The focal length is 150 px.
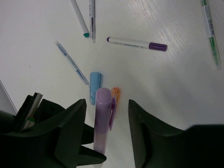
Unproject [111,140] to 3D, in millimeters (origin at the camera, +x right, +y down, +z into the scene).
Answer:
(-3, 148, 388)

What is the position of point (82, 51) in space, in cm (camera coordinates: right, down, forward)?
(-7.2, -7.8, 36.6)

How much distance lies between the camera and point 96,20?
329mm

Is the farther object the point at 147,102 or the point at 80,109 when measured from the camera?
the point at 147,102

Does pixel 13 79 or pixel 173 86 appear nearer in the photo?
pixel 173 86

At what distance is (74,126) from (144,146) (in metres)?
0.054

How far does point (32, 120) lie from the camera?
5.86 inches

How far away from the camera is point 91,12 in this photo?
0.325 metres

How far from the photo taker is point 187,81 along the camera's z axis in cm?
26.7

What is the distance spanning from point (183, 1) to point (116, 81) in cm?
19.2

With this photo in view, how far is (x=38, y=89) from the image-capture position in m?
0.491

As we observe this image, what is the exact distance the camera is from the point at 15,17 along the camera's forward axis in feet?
1.522

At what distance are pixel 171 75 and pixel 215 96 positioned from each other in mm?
80

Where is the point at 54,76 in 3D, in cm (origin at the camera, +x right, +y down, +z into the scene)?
(-16.7, -2.2, 43.7)

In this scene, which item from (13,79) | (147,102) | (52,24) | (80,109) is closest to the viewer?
(80,109)

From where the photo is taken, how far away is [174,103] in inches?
11.30

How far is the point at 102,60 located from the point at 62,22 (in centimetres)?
14.8

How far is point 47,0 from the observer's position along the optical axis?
383 mm

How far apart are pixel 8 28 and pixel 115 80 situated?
0.423 m

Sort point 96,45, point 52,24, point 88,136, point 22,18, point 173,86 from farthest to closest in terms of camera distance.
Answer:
1. point 22,18
2. point 52,24
3. point 96,45
4. point 173,86
5. point 88,136

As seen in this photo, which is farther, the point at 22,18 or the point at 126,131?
the point at 22,18

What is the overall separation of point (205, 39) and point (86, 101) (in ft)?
0.969

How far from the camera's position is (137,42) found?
0.962 ft
